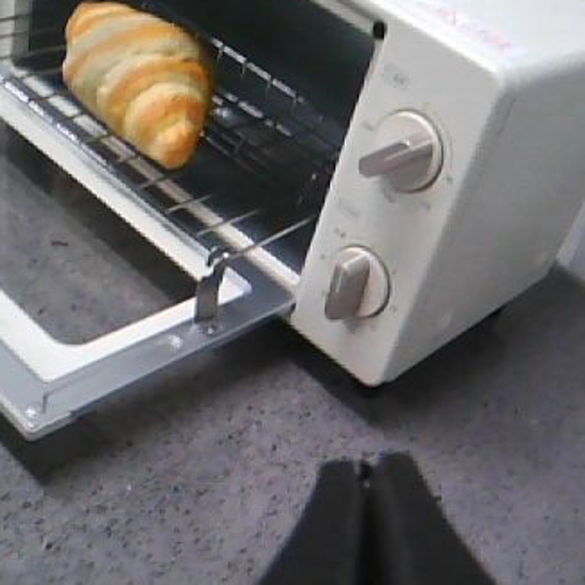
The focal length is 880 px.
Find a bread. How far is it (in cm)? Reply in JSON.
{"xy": [137, 69], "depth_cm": 48.1}
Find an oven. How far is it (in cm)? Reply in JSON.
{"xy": [424, 96], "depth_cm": 39.3}
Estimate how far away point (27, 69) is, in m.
0.572
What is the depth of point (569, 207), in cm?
54.2
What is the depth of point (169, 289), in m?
0.512
